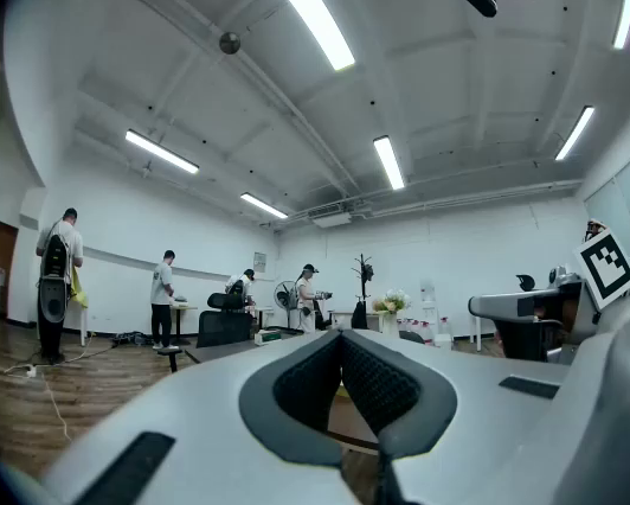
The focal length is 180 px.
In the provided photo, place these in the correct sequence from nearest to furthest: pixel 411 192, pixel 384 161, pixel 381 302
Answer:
pixel 381 302 → pixel 384 161 → pixel 411 192

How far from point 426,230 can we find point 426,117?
221.8cm

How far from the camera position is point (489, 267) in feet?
8.072

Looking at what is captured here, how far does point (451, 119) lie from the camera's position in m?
1.995

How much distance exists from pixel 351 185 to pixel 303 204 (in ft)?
4.655

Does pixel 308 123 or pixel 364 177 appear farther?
pixel 364 177

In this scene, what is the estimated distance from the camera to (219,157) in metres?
2.840

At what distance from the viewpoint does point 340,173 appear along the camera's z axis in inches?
136.51

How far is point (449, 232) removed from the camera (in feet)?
10.054

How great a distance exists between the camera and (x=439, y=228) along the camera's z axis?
10.494 ft

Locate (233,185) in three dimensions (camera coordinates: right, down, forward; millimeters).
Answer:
(-1754, -1403, 3569)

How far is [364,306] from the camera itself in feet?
8.628

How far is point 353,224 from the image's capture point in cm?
444.9

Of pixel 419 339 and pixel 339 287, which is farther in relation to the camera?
pixel 339 287

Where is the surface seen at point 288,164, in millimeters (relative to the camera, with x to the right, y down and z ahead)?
(-535, -1675, 3201)

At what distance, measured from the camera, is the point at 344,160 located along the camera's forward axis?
10.432 ft

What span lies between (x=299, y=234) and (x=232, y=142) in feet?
10.426

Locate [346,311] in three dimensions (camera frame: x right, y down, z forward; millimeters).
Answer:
(690, 1334, 3914)

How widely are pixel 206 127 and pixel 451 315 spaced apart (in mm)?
5298

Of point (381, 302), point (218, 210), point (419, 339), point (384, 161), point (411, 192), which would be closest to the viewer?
point (381, 302)

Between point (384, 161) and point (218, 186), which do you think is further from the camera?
point (218, 186)

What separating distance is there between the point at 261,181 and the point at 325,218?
1661 mm

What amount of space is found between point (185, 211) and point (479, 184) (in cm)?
623.7
